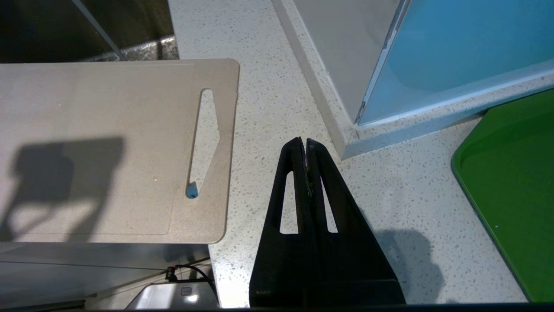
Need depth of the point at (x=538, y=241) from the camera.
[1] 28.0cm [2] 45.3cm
1
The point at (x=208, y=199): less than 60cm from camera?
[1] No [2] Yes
2
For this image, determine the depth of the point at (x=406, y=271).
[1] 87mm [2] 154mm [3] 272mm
3
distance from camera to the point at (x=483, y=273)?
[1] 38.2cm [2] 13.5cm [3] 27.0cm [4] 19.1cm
3
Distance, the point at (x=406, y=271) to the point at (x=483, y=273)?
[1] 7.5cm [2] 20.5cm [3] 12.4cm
1
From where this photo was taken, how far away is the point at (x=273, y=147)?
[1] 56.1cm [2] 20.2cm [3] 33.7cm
3
